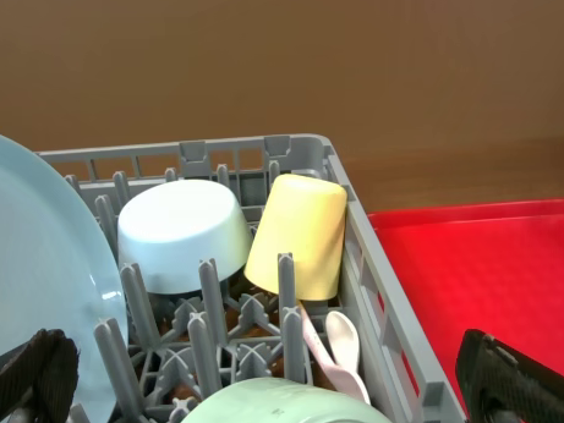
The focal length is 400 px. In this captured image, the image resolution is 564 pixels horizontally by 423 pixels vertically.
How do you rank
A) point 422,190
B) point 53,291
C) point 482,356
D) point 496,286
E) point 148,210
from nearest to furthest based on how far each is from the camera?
point 482,356 → point 53,291 → point 148,210 → point 496,286 → point 422,190

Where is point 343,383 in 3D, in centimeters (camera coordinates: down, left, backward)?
(10.0, -3.5, -23.1)

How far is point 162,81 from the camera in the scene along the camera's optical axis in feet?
1.77

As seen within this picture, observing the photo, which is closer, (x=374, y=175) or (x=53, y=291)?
(x=53, y=291)

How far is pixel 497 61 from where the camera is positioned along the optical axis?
0.60m

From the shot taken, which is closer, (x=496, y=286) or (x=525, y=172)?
(x=496, y=286)

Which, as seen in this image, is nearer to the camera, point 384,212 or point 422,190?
point 384,212

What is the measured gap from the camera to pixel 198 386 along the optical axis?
247 millimetres

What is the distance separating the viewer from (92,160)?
0.44 m

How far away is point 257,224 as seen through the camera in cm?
44.9

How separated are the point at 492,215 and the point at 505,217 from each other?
0.01 meters

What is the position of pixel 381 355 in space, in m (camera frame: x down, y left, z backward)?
(0.081, -0.056, -0.225)

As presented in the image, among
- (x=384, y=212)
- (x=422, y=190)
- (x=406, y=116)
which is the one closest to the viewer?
(x=384, y=212)

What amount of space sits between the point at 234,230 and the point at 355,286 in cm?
10.2

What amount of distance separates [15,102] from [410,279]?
551mm

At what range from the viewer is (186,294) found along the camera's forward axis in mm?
307

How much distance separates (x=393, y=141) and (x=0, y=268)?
0.55 m

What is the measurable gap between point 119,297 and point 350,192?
0.629 ft

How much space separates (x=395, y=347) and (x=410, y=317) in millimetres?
25

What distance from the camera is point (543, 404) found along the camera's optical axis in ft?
0.22

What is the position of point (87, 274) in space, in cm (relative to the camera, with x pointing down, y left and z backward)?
(4.5, 14.0, -28.0)

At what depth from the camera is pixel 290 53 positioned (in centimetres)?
54.6

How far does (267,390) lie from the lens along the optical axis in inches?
6.19
